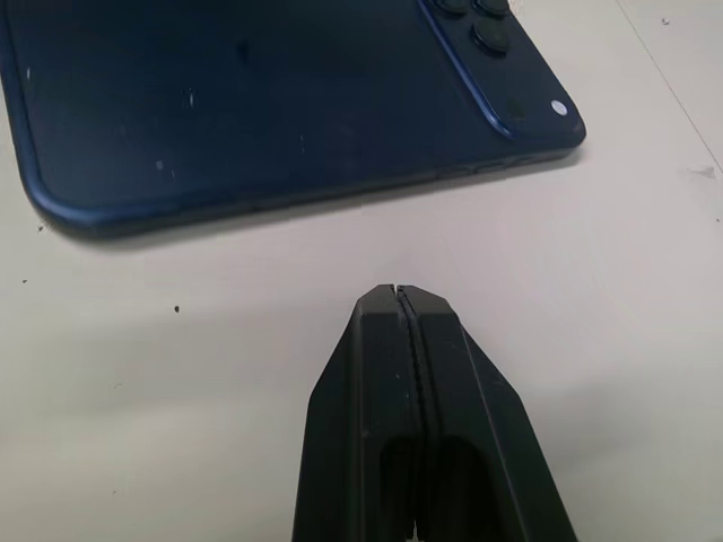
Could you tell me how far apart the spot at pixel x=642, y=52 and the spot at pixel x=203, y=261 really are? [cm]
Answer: 24 cm.
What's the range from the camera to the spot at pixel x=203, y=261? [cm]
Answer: 10 cm.
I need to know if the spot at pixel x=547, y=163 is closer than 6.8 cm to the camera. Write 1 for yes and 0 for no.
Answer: 0
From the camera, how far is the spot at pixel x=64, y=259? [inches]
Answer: 4 in.
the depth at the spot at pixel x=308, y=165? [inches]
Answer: 4 in.
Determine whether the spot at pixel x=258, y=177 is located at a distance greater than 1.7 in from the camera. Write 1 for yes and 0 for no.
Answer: 1
